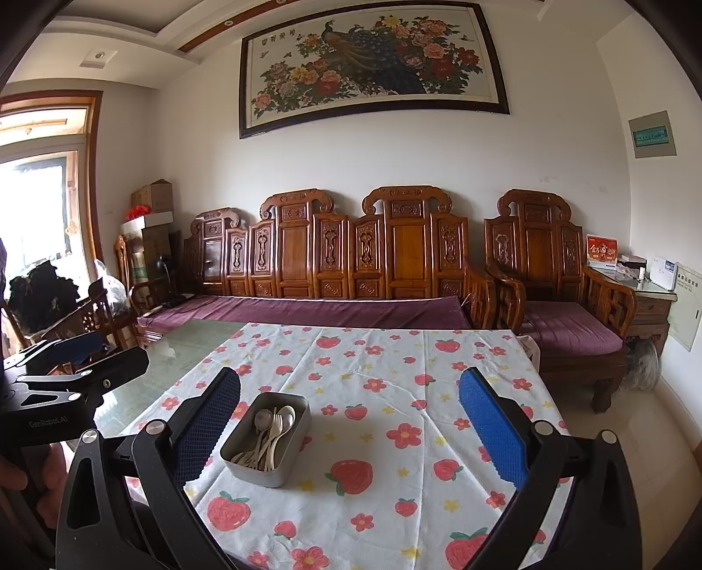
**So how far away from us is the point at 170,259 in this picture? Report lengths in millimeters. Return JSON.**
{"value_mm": 1780}

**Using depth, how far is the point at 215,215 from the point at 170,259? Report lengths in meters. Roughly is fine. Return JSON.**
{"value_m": 0.51}

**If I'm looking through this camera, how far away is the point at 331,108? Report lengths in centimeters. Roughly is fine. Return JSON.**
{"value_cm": 140}

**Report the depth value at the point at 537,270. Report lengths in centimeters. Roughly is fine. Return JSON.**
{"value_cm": 130}

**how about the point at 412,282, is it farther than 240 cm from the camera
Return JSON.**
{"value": false}

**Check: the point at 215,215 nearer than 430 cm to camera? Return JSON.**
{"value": true}

